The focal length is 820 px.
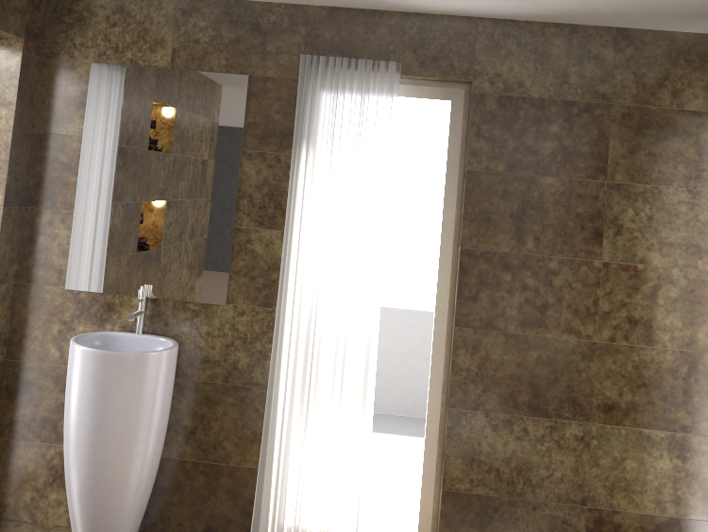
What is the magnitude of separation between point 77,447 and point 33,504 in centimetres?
67

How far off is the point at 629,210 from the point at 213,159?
75.5 inches

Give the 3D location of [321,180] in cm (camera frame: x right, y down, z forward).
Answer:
(-15, -39, 374)

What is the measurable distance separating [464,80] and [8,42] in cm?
211

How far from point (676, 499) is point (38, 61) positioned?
138 inches

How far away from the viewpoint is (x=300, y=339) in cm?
384

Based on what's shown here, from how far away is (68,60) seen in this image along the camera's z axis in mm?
3807

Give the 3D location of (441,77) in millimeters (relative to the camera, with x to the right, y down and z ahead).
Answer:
(407, -870, 3707)

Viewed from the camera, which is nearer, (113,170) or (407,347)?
(113,170)

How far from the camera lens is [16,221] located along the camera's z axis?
3.83 meters

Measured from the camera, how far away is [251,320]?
386cm

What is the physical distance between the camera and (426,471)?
3980mm

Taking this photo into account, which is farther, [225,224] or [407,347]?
[407,347]

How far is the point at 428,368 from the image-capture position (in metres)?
6.44

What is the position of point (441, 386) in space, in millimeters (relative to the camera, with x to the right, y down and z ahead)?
(403, 544, 3942)

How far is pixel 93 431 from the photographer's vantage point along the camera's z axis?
3.50 meters

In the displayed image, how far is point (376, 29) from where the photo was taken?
370 centimetres

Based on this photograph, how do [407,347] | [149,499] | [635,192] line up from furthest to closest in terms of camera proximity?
1. [407,347]
2. [149,499]
3. [635,192]

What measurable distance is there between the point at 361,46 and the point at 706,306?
1.94 m

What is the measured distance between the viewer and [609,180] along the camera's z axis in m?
3.71

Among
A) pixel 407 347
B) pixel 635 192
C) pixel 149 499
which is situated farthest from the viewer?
pixel 407 347

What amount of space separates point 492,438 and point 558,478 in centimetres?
33

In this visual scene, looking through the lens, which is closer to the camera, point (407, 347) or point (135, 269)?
point (135, 269)
